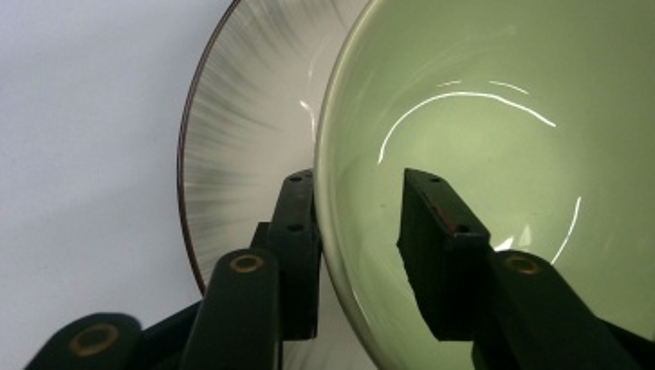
Prompt: What depth would a depth sensor at the camera report for point (459, 156)?
Response: Around 188 mm.

Prompt: I wonder if point (610, 62) is further away from the camera than point (426, 197).
Response: yep

Prompt: the depth at point (572, 248)?
Response: Roughly 186 mm from the viewpoint.

Prompt: Which would the camera see as farther away: point (599, 145) or point (643, 42)?
Response: Point (599, 145) lies farther out.

Prompt: Tell me how far into the scene point (614, 302) sits, measured from the camera.
Response: Looks like 173 mm.

